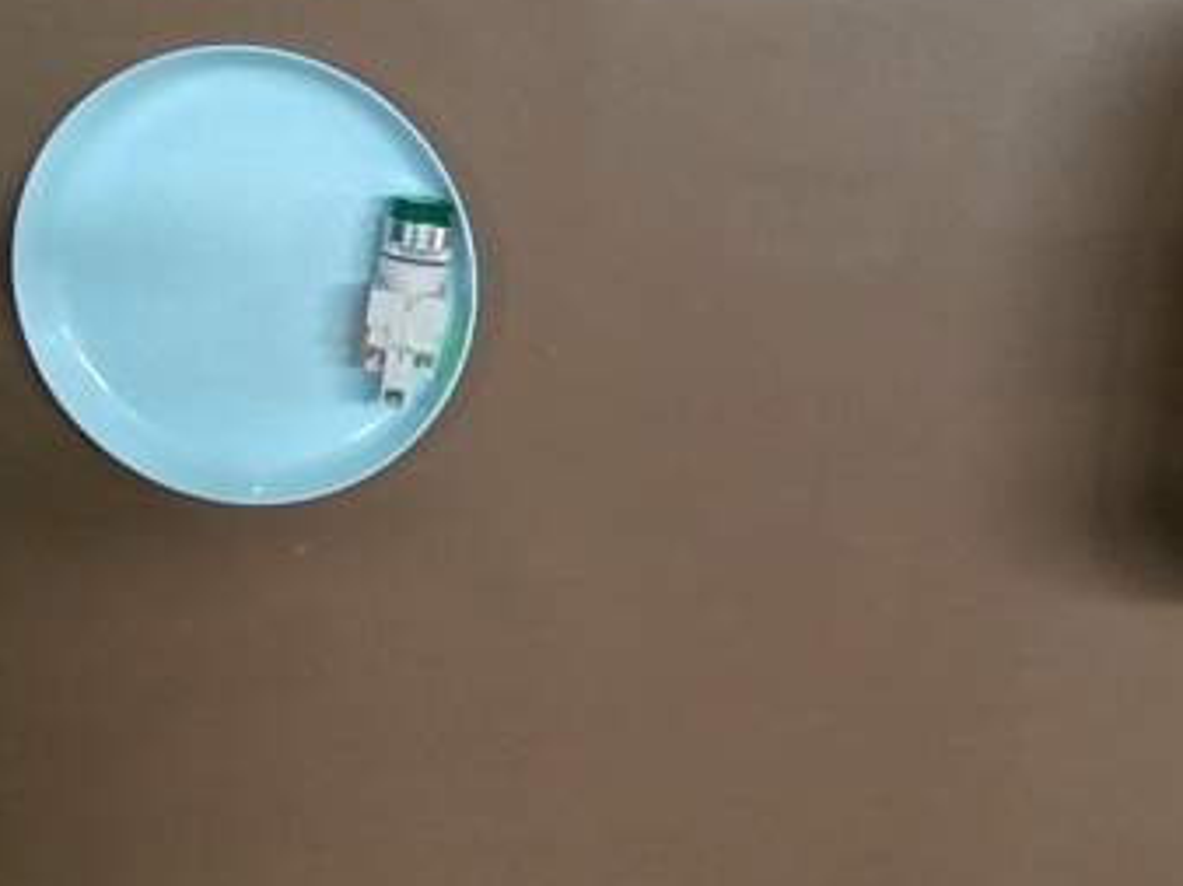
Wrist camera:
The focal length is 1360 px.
**Set the gripper width for the light blue plate seen at [197, 225]: how wide is it? Roughly is fine.**
18 cm

**What's the camera's distance to the light blue plate seen at [197, 225]? Roughly is fine.**
That's 55 cm.

